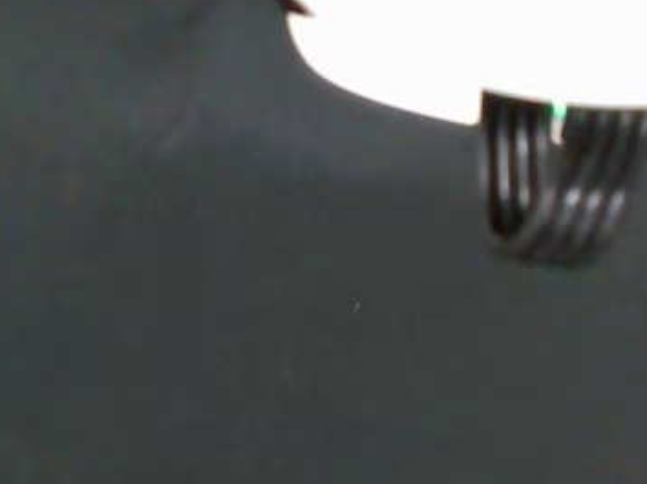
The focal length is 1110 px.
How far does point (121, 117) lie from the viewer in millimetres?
351

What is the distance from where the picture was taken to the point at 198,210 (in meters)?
0.34

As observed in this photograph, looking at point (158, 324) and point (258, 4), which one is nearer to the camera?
point (158, 324)

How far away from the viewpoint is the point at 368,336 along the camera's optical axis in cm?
31.7

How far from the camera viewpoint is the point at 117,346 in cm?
32.2

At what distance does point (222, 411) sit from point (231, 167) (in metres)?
0.08

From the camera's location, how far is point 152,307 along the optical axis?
1.069ft

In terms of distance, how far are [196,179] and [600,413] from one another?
0.451 ft

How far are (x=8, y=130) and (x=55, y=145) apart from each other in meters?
0.02

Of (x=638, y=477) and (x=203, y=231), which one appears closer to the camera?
(x=638, y=477)

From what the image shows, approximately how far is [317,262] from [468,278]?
1.75 inches

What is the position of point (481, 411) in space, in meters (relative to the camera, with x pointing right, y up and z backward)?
(0.044, -0.047, -0.306)

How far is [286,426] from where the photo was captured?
30.9 centimetres

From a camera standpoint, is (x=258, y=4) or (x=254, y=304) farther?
(x=258, y=4)

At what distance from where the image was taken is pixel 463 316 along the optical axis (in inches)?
12.49

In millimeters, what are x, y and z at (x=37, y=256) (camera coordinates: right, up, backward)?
(-85, -5, -335)

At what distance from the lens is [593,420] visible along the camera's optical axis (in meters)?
0.30

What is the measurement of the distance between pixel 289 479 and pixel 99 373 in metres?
0.06

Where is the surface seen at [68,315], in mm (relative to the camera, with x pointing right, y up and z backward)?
(-74, -21, -327)

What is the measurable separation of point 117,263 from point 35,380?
0.04m

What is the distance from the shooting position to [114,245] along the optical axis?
335 millimetres
